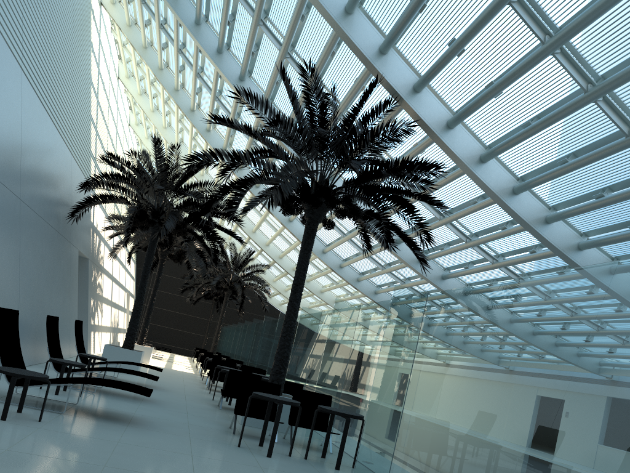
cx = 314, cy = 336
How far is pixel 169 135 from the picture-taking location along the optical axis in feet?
88.4

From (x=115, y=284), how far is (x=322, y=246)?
10.8 meters

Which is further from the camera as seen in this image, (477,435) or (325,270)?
(325,270)

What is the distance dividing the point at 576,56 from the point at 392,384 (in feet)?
18.4

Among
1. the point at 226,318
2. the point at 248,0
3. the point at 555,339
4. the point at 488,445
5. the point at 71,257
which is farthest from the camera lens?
the point at 226,318

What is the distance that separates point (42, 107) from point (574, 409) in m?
12.6

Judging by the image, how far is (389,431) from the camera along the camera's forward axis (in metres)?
7.29

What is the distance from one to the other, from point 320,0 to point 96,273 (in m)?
13.7

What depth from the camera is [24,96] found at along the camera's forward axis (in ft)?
35.0

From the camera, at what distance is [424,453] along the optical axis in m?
6.47

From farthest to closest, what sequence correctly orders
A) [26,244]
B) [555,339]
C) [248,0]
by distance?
[248,0] > [26,244] > [555,339]

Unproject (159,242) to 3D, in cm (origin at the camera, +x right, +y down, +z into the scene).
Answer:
(-589, -355, 2026)

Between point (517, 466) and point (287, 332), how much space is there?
613 centimetres

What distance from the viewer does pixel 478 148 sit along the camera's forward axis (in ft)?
35.4

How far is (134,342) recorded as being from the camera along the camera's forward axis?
15.2m

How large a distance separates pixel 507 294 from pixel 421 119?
17.0 ft

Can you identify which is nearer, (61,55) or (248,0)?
(248,0)

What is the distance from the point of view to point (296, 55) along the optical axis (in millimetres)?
13177

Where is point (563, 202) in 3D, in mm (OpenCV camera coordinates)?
(5087, -2726, 10965)

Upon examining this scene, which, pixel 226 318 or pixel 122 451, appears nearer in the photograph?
pixel 122 451

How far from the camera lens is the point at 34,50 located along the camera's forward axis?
1130 centimetres

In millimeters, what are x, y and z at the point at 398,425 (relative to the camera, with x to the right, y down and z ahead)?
(1138, 1220, 7324)

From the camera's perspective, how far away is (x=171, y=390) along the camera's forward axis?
12.8m
